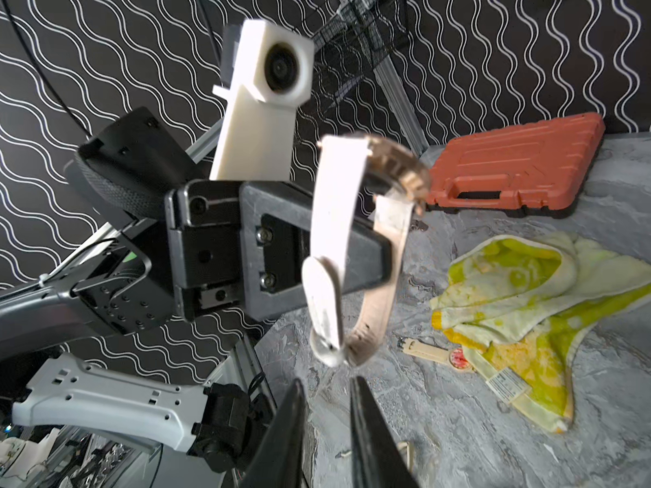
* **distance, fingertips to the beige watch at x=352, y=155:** 0.075 metres
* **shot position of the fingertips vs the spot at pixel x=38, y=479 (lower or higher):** higher
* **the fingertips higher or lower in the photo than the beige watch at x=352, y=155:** lower
